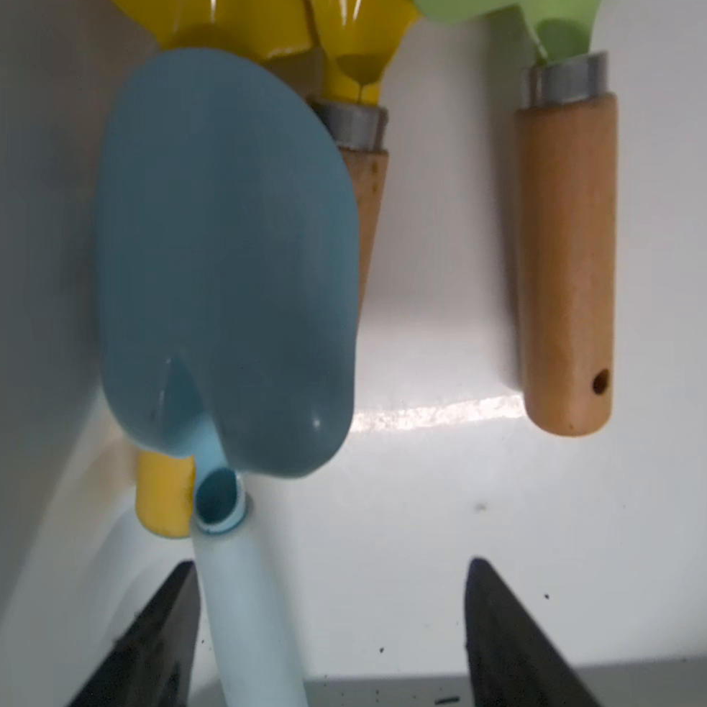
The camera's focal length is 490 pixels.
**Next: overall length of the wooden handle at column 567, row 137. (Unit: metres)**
0.076 m.

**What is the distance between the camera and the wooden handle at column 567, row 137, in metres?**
0.102 m.

